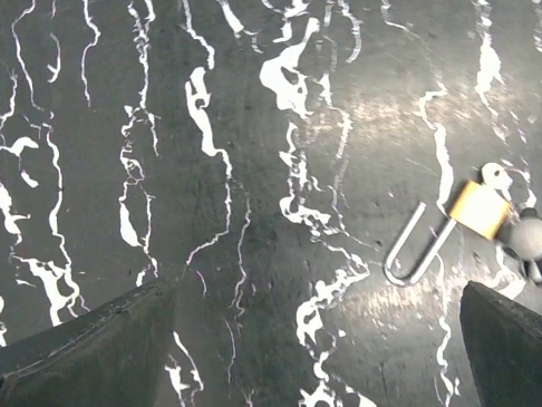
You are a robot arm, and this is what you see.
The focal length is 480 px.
<question>Compute the distance along the gripper's forward axis from the finger tips to the padlock at (481,209). Use inches. Reply in plain English.</question>
<answer>Looks like 4.6 in.</answer>
<question>is the padlock at (481,209) left of the jaws
Yes or no?</question>
<answer>no</answer>
